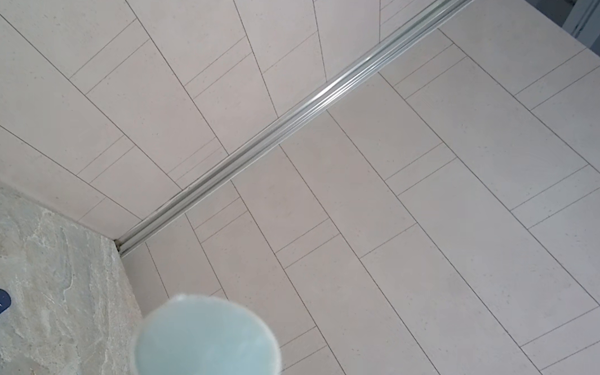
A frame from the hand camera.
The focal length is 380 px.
deeper object, point (161, 286) vs point (238, 332): point (161, 286)
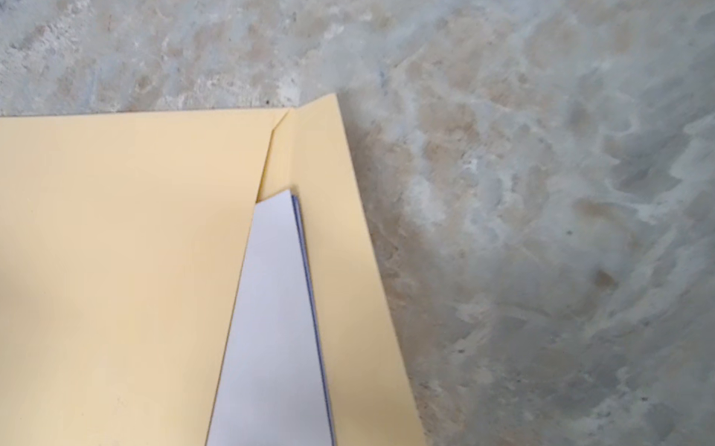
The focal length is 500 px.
deeper object, point (80, 44) vs point (628, 334): point (80, 44)
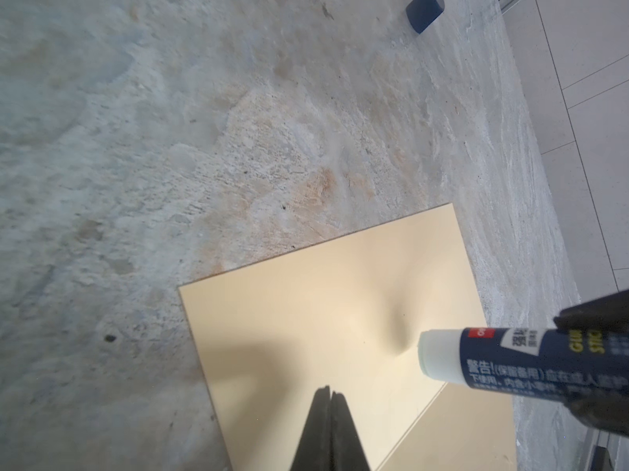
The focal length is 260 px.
deeper object, point (447, 428) vs point (148, 227): point (447, 428)
